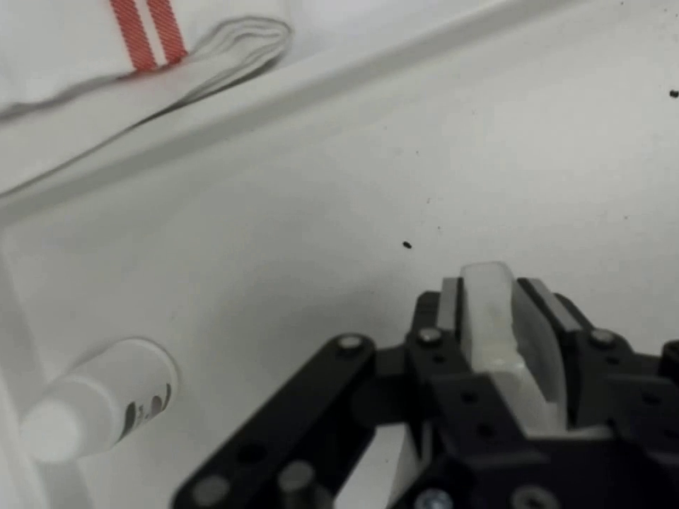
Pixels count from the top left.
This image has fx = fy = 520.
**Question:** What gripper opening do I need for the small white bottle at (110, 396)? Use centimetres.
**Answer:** 4.0 cm

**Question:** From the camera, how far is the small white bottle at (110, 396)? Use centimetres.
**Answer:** 23.7 cm

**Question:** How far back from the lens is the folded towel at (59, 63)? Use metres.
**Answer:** 0.232 m

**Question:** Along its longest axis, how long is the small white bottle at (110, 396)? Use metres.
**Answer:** 0.077 m

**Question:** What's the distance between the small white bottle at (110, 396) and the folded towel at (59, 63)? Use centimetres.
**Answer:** 15.2 cm

